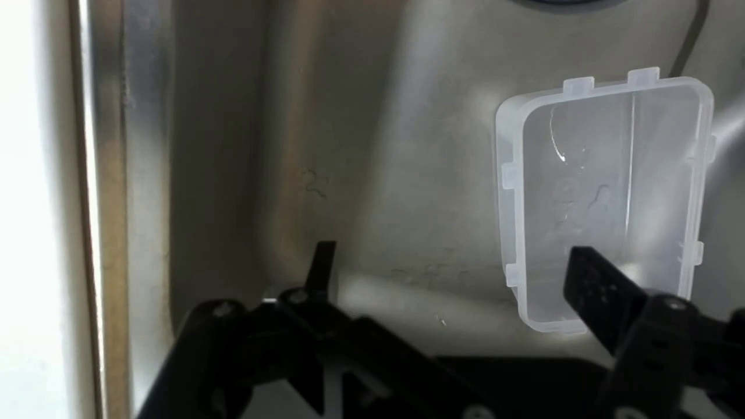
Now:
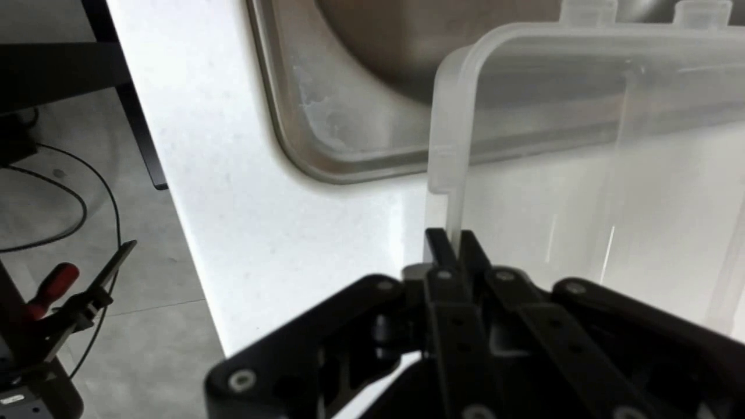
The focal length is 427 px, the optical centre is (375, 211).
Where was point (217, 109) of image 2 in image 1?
out of view
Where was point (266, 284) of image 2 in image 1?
out of view
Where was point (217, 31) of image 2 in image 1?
[52, 392]
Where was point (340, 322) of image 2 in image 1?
on the gripper
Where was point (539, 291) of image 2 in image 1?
on the gripper
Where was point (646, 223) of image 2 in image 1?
out of view
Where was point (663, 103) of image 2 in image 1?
out of view
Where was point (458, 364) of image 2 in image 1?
on the gripper
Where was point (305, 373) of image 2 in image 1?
on the gripper
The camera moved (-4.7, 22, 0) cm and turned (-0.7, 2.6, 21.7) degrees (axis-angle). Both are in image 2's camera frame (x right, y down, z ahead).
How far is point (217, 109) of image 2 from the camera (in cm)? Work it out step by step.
Match in image 1: out of view, so can't triangulate
Estimated depth ≈ 21.2 cm
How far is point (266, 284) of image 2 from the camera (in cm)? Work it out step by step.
Match in image 1: out of view, so can't triangulate
Estimated depth ≈ 25.2 cm
